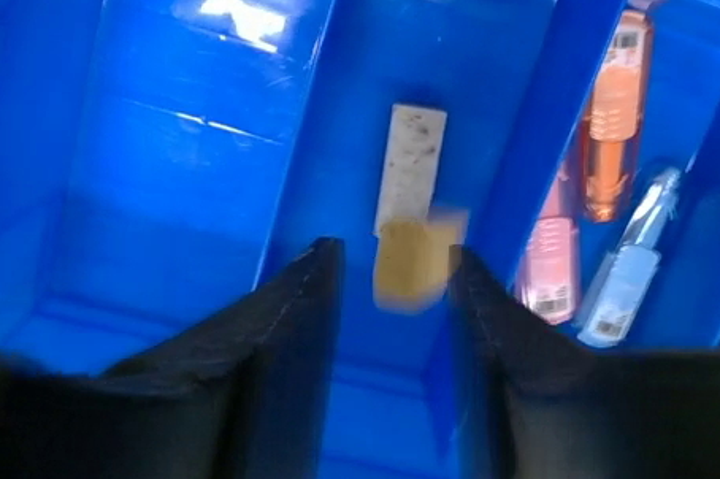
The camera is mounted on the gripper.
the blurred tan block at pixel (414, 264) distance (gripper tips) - 4.0 in
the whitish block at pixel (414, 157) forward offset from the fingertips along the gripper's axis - 3.1 in
